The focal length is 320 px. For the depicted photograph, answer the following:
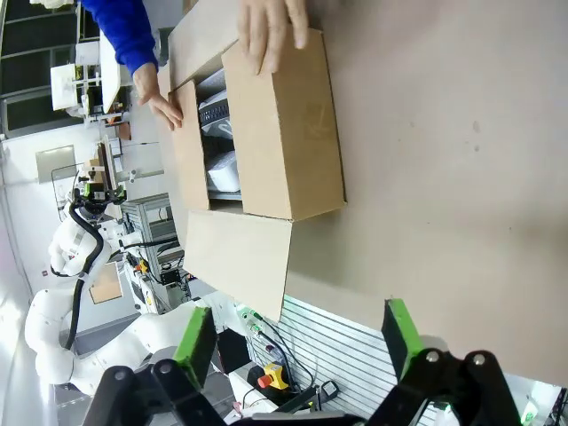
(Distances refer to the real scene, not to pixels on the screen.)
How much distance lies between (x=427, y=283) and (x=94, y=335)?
566.9 cm

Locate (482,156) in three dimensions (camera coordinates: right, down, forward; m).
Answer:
(0.196, -0.064, 0.282)

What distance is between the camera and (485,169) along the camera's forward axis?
283 millimetres

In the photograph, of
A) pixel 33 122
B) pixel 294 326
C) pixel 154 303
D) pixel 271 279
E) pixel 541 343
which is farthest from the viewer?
pixel 33 122

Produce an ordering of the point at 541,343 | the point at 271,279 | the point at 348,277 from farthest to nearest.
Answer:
1. the point at 348,277
2. the point at 271,279
3. the point at 541,343

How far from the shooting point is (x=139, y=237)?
227.7 cm

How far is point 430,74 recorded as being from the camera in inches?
11.78

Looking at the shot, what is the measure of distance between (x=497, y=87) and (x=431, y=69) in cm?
7.7

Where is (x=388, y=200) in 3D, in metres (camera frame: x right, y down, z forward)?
(0.125, -0.025, 0.389)

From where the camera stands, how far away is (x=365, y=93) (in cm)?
37.3

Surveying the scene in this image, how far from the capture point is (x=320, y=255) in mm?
516

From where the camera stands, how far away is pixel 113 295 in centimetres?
276.7

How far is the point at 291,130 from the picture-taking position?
36.8 centimetres

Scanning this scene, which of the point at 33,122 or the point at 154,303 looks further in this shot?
the point at 33,122

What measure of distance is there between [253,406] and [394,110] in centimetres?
101.1

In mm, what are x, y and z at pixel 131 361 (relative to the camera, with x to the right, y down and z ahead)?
(-432, 391, 758)

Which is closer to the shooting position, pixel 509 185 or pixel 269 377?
pixel 509 185

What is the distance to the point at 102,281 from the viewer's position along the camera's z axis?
2.648m

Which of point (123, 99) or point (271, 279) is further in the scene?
point (123, 99)

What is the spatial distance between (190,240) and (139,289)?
223.1 cm

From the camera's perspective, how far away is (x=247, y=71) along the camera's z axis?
0.376 m

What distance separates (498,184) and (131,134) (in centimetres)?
523.7

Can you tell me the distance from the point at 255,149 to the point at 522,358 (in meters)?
0.414
